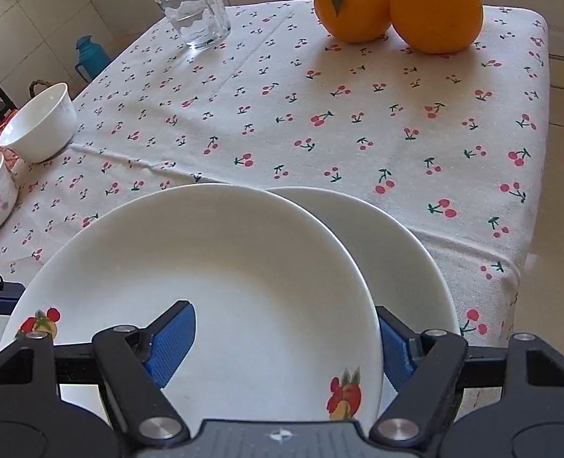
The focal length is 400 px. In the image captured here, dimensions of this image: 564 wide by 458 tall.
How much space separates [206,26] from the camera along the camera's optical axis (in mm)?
426

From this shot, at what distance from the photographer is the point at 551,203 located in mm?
753

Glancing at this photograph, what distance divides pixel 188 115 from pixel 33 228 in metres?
0.196

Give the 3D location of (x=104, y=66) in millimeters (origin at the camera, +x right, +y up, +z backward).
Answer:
(-798, 727, -1581)

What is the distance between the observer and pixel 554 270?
67.3 centimetres

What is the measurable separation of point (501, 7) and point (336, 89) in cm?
20.9

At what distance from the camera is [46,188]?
38.9 cm

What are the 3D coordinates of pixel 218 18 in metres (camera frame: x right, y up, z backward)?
(-0.075, 0.248, -0.427)

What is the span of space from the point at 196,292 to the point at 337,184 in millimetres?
124

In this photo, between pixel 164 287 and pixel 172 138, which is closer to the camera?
pixel 164 287

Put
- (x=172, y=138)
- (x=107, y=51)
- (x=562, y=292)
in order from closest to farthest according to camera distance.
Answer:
(x=172, y=138) < (x=562, y=292) < (x=107, y=51)

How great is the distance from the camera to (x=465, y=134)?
0.246 metres

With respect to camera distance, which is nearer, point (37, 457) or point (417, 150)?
point (37, 457)

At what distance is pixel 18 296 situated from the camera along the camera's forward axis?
6.75 inches

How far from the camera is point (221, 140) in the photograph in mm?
324

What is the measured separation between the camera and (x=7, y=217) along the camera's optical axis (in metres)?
0.384

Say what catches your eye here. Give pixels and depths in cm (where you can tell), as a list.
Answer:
- glass mug (194,3)
- fruit-decal plate (240,269): 17.4 cm
- oranges (403,3): 27.9 cm
